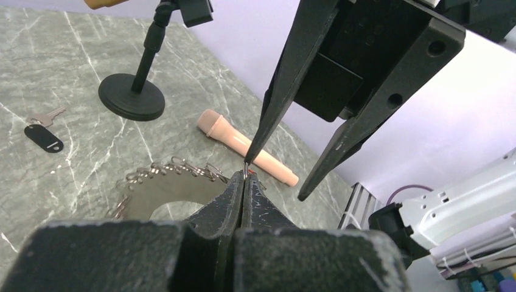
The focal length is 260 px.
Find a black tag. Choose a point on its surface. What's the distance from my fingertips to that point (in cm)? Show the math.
Where the fingertips would meet: at (246, 178), depth ~ 14.9 cm
Black tag: at (38, 134), depth ~ 33.2 cm
Ahead = object depth - fingertip depth = 33.2 - 14.9 = 18.3 cm
Right of the fingertips ~ -27.3 cm
Down from the fingertips ~ -3.5 cm
Distance = sqrt(ahead**2 + right**2 + down**2) = sqrt(18.3**2 + (-27.3)**2 + (-3.5)**2) = 33.1 cm
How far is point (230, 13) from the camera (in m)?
0.75
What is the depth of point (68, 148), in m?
0.35
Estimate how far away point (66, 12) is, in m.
0.53
